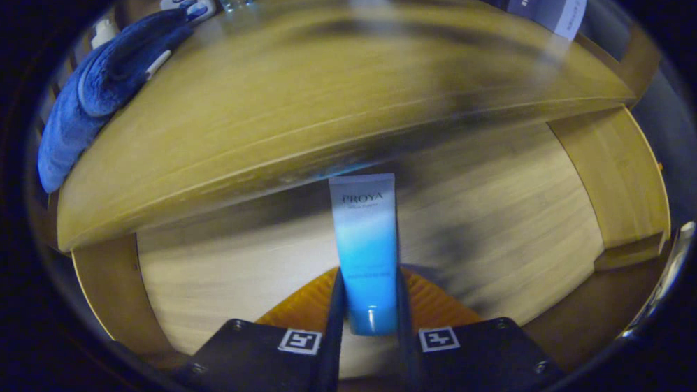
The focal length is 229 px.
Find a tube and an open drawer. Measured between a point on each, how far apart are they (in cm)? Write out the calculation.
Tube: pixel (364, 248), depth ~ 13.1 cm
Open drawer: pixel (492, 234), depth ~ 15.0 cm
Difference in the image plane ~ 9.3 cm
Depth difference = 15.0 - 13.1 = 1.9 cm
Distance = sqrt(difference in the image plane**2 + depth difference**2) = sqrt(9.3**2 + 1.9**2) = 9.5 cm
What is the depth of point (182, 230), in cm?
15.0
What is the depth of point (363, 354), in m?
0.121
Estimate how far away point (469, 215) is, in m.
0.155
